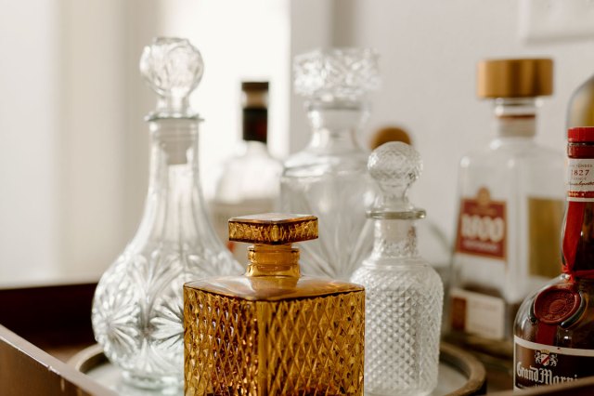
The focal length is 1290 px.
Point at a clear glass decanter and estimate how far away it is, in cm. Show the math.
Location: (161, 233)
Opposite edges: (142, 387), (187, 41)
Size in pixels = √((187 − 142)² + (387 − 41)²) = 349 px
True size ≈ 29.0 cm
Depth = focal length × true size ÷ size in pixels = 1290 × 29.0 ÷ 349 = 107.2 cm
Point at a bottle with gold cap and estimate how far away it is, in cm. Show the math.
Location: (506, 209)
Opposite edges: (489, 354), (525, 59)
Size in pixels = √((525 − 489)² + (354 − 59)²) = 297 px
True size ≈ 28.5 cm
Depth = focal length × true size ÷ size in pixels = 1290 × 28.5 ÷ 297 = 123.8 cm
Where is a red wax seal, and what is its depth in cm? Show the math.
Location: (556, 304)
Opposite edges: (535, 312), (579, 296)
Size in pixels = √((579 − 535)² + (312 − 296)²) = 47 px
True size ≈ 3.5 cm
Depth = focal length × true size ÷ size in pixels = 1290 × 3.5 ÷ 47 = 96.1 cm
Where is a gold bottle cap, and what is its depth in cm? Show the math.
Location: (273, 229)
Opposite edges: (229, 230), (316, 227)
Size in pixels = √((316 − 229)² + (230 − 227)²) = 87 px
True size ≈ 6.0 cm
Depth = focal length × true size ÷ size in pixels = 1290 × 6.0 ÷ 87 = 89.0 cm
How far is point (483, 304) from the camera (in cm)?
125.5
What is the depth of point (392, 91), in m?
1.58
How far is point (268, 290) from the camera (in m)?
0.88
